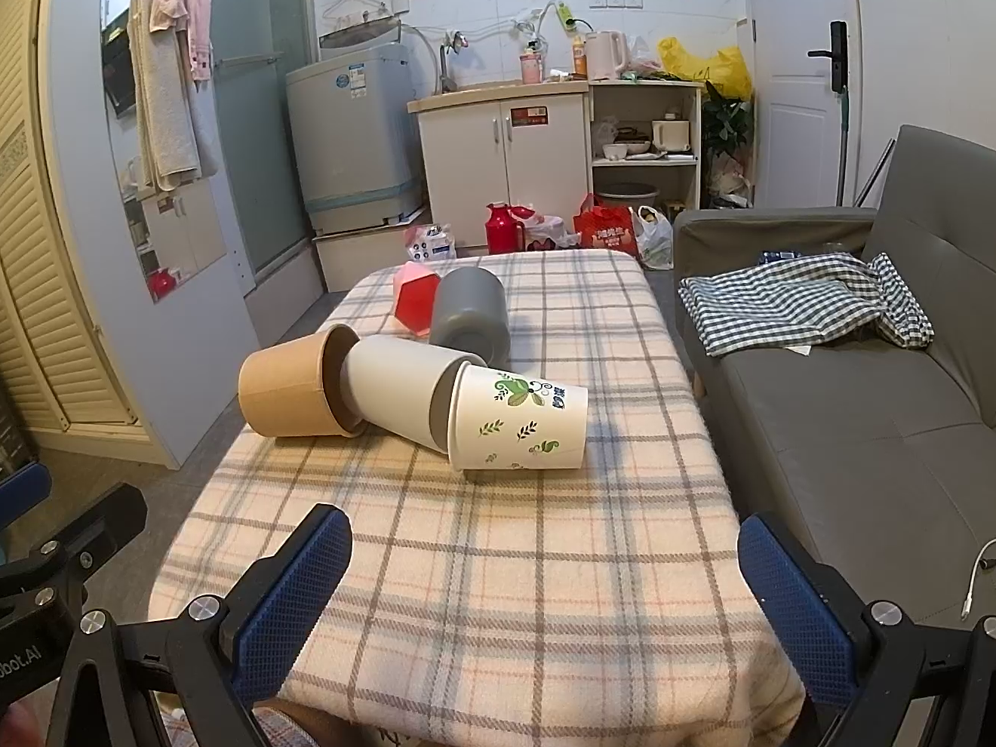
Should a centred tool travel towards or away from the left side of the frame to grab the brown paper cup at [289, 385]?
towards
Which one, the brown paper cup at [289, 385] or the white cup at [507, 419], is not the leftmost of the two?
the white cup
